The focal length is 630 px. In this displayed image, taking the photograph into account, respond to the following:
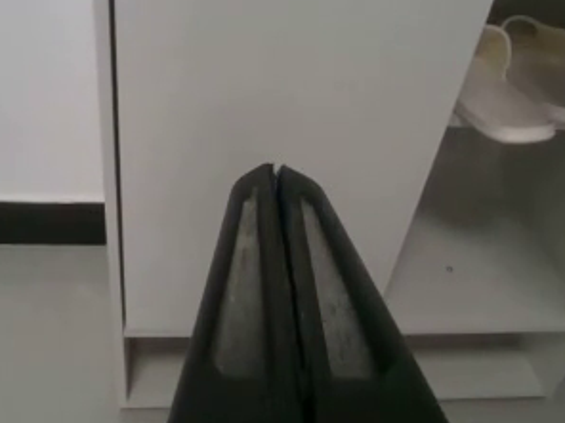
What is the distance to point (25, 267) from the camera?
2.253 ft

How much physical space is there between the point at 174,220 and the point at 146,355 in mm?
252

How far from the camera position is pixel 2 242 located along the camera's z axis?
701 mm

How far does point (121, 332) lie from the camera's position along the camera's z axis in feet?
1.579

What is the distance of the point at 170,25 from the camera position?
0.323 m

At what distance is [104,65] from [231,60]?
6.9 centimetres

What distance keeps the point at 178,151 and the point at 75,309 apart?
1.159 feet

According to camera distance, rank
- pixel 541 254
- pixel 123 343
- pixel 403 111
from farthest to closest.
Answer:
pixel 541 254, pixel 123 343, pixel 403 111

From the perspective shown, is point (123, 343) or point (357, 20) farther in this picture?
point (123, 343)

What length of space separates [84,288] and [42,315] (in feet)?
0.178

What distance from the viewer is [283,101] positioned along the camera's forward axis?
37.0cm

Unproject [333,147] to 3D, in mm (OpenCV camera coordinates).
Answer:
(30, -41, 401)

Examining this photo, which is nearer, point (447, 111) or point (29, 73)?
point (447, 111)

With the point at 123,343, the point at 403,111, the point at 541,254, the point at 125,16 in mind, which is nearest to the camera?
the point at 125,16

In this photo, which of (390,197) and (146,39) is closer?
(146,39)

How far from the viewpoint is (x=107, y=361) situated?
2.038ft

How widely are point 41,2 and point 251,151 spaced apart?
0.966 feet

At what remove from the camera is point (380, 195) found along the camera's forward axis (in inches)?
17.17

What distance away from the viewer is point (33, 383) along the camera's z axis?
1.935 feet

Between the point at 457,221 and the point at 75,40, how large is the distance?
42.5 cm

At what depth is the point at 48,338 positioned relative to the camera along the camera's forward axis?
2.062 feet

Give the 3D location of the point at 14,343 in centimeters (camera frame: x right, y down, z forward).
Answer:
(-27.5, 13.5, 61.7)

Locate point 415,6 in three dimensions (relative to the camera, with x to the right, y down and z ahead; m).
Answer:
(0.070, -0.111, 0.347)
